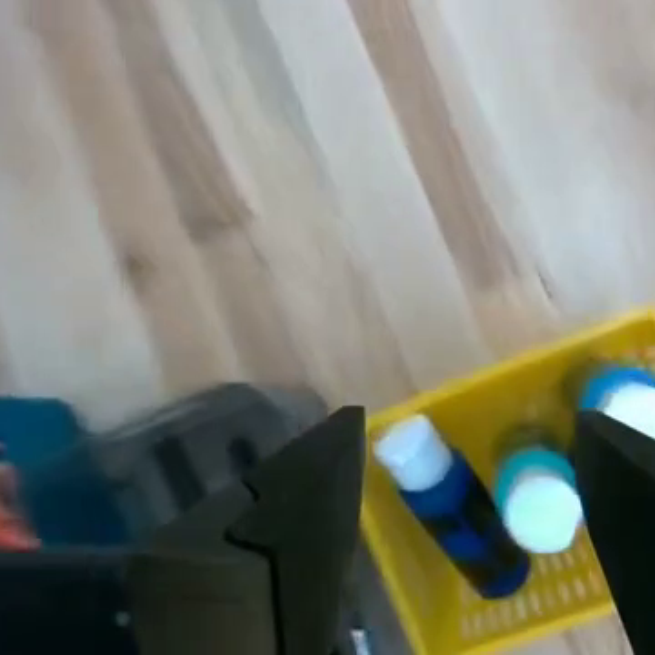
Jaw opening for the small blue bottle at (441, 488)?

Approx. 3.0 centimeters.

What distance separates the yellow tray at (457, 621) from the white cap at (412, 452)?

Approx. 9.3 centimeters.

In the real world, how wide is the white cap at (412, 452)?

Approx. 2.6 centimeters.

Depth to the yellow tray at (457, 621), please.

Approx. 27.6 centimeters.

